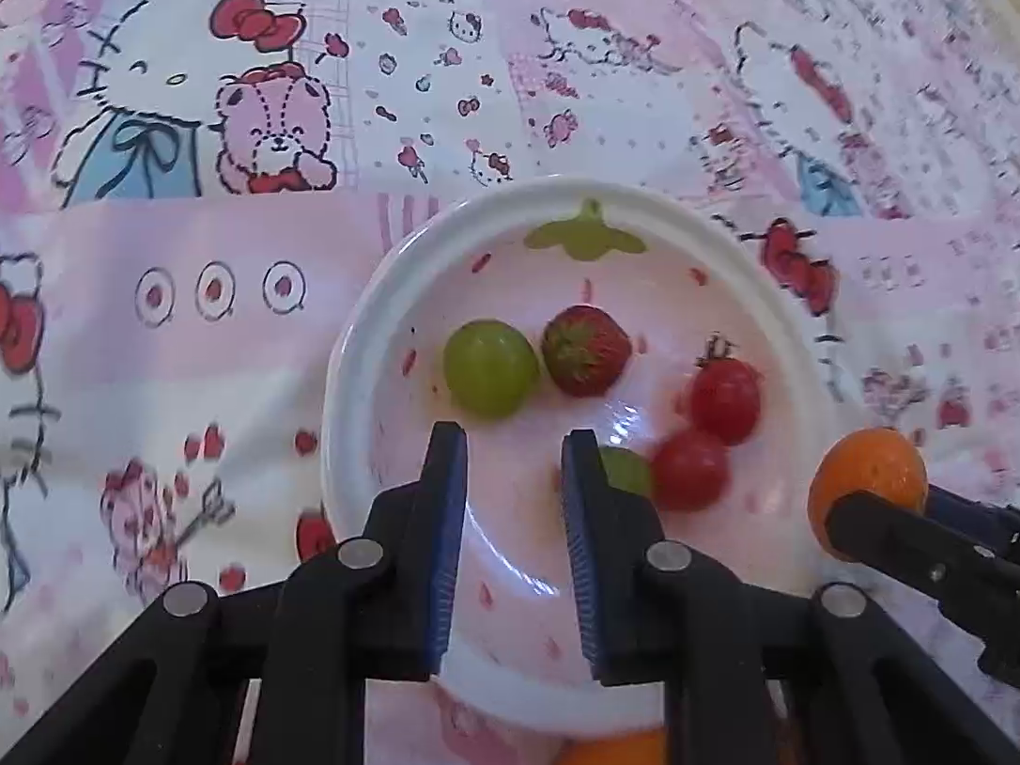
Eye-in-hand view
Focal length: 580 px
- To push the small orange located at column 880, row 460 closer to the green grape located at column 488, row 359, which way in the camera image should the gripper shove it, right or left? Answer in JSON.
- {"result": "left"}
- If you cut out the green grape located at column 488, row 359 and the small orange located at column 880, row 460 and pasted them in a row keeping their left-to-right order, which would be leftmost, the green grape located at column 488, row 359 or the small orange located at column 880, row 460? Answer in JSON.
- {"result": "the green grape"}
